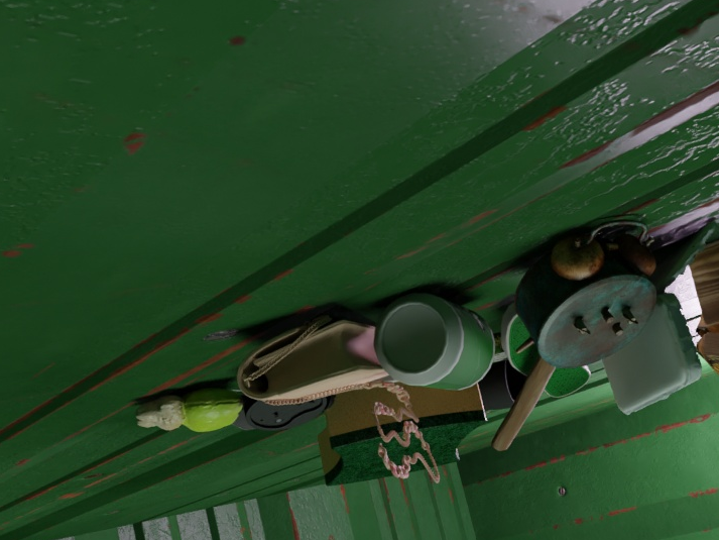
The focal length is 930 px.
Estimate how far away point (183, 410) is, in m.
1.023
